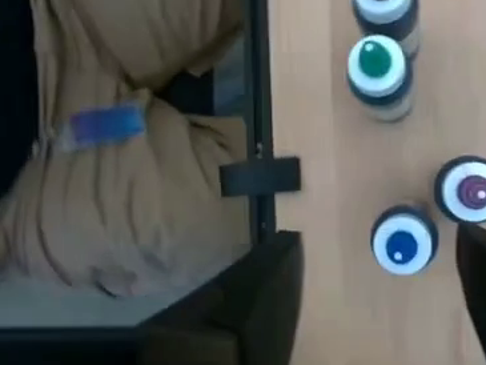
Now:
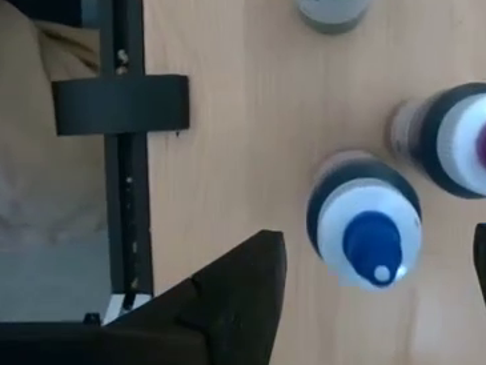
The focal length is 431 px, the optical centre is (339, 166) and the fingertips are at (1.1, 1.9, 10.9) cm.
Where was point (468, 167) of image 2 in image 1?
[452, 205]
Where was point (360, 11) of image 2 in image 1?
[405, 111]
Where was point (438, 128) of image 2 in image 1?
[440, 184]
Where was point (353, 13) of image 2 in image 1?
[400, 113]
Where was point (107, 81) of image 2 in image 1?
[251, 163]
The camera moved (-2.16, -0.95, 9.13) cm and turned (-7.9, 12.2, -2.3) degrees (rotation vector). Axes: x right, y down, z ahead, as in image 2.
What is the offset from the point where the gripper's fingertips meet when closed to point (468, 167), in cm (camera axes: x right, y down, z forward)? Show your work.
Same point in image 1: (452, 205)
Lens distortion: small
Corrected for the turn = (452, 205) rotated by (7.9, -12.2, 2.3) degrees = (357, 147)
Disparity in x = 357 - 468 = -111 px
Pixels from centre = 357 - 339 = 18 px
Depth = (focal length · move right - pixels from centre · move ahead) / disparity = (431 · (-2.16) - 18 · 9.13) / (-111) = (-930.96 - 164.34) / (-111) = -1095.3 / (-111) = 9.9 cm
Right of the camera = (x - centre x) · depth / focal length = (468 - 339) · 9.9 / 431 = 3.0 cm
Down from the camera = (y - centre y) · depth / focal length = (167 - 166) · 9.9 / 431 = 0.0 cm
From the fingertips = (right, down, depth) - fingertips = (3.0, 0.0, 9.9) - (1.1, 1.9, 10.9) = (1.9, -1.9, -1.0) cm
Between the fingers? no
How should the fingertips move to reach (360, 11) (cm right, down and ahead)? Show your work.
Same point in image 1: (405, 111)
Lens distortion: small
Corrected for the turn = (405, 111) rotated by (7.9, -12.2, 2.3) degrees = (317, 51)
Disparity in x = 317 - 360 = -43 px
Pixels from centre = 317 - 339 = -22 px
Depth = (focal length · move right - pixels from centre · move ahead) / disparity = (431 · (-2.16) - (-22) · 9.13) / (-43) = (-930.96 - (-200.86)) / (-43) = -730.1 / (-43) = 17.0 cm
Right of the camera = (x - centre x) · depth / focal length = (360 - 339) · 17.0 / 431 = 0.8 cm
Down from the camera = (y - centre y) · depth / focal length = (11 - 166) · 17.0 / 431 = -6.1 cm
From the fingertips = (right, down, depth) - fingertips = (0.8, -6.1, 17.0) - (1.1, 1.9, 10.9) = (-0.3, -8.0, 6.1) cm
Between the fingers? no
